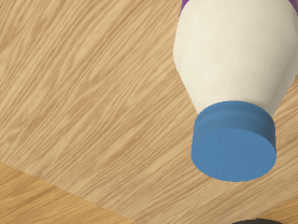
Roughly how far is pixel (22, 222) from pixel (235, 105) in the actual scene? Measure in inches. Round it. Answer: 19
What's farther from the viewpoint: pixel (192, 182) or the bottle at (238, 29)? Answer: pixel (192, 182)
From the camera's point of view, is pixel (136, 35) or pixel (242, 115) farther away? Answer: pixel (136, 35)
